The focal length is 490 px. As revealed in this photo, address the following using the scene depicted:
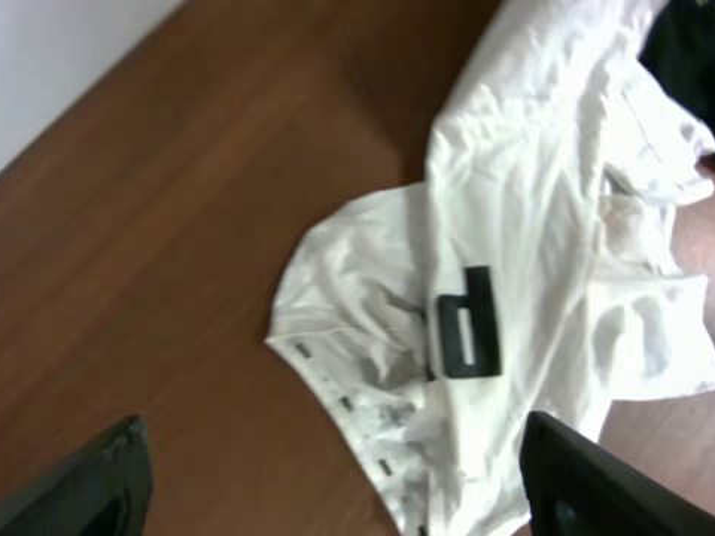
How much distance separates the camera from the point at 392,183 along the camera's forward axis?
423 millimetres

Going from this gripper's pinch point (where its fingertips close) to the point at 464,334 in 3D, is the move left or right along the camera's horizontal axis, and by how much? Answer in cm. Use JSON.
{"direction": "right", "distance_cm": 8.5}

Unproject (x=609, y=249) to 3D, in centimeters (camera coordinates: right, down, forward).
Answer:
(21.5, -1.6, 41.9)

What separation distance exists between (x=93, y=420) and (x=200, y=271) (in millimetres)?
144

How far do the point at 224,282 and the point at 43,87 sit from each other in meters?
0.21

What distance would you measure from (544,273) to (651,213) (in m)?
0.11

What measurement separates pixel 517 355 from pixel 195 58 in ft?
1.25

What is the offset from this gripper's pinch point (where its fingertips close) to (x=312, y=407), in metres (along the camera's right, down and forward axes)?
(-0.032, 0.078, 0.291)

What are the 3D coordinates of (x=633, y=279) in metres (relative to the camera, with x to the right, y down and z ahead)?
(0.235, 0.010, 0.418)

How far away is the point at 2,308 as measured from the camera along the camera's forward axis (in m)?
0.38

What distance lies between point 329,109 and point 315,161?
0.05 meters

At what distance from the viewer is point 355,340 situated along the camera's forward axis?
396 mm

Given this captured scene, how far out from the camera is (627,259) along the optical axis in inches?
16.49

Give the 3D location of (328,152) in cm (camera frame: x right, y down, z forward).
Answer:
(-2.6, -10.1, 42.3)

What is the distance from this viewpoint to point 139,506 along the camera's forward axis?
8.9 cm

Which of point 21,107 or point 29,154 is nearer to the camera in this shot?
point 21,107

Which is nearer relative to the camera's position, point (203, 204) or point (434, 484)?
point (434, 484)

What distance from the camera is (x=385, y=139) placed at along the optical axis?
16.90 inches

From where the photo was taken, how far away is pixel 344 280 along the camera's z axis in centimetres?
40.4

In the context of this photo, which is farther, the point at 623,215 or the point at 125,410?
the point at 623,215

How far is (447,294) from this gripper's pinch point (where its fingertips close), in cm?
29.3

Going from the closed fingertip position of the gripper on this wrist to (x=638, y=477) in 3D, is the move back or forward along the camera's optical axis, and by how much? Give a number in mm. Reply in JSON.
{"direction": "back", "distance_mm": 26}

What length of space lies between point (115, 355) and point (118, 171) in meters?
0.15

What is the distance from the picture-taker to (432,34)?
0.45m

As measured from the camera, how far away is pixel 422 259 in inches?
16.18
